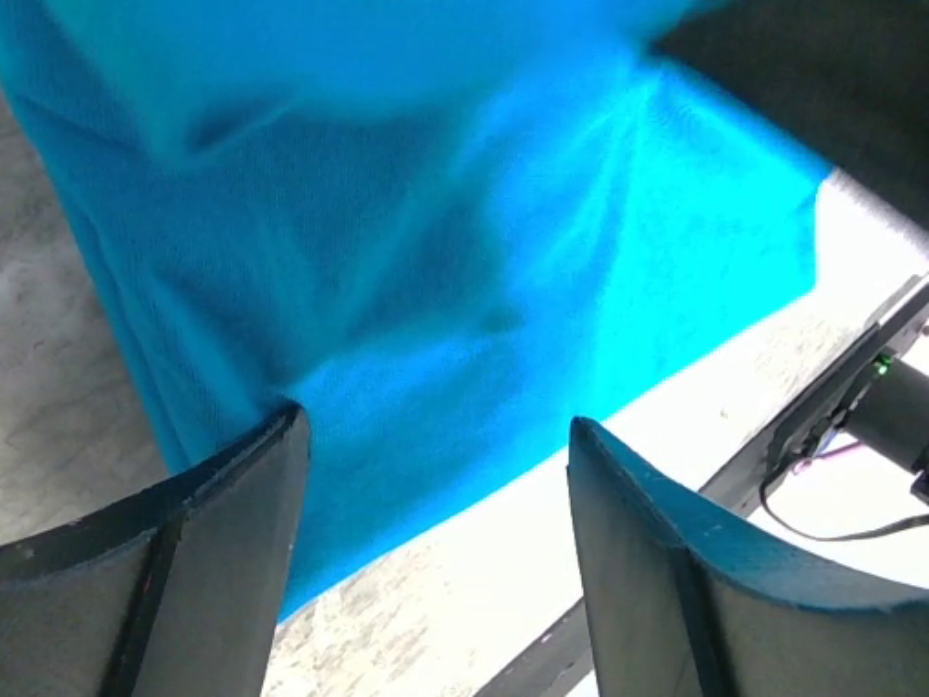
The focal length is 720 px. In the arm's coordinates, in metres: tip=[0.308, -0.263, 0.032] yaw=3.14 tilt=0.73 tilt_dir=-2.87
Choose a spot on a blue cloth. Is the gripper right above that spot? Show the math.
Blue cloth: pixel (381, 174)
Where the gripper would land: (400, 399)
Error right in the image ≈ 0.002 m
Error up in the image ≈ 0.052 m
Image right, in the arm's axes = (cos(yaw), sin(yaw)) = (cos(3.14), sin(3.14)) = (-1.000, 0.002)
Image up, in the arm's axes = (-sin(yaw), cos(yaw)) = (-0.002, -1.000)
Move = error right × image right + error up × image up = 0.002 × (-1.000, 0.002) + 0.052 × (-0.002, -1.000) = (-0.002, -0.052) m
Goal = tip + move = (0.308, -0.263) + (-0.002, -0.052) = (0.306, -0.315) m
Distance to move = √((-0.002)² + (-0.052)²) = 0.052 m
Lined up (within 0.02 m)? 0.052 ≥ 0.02, so no
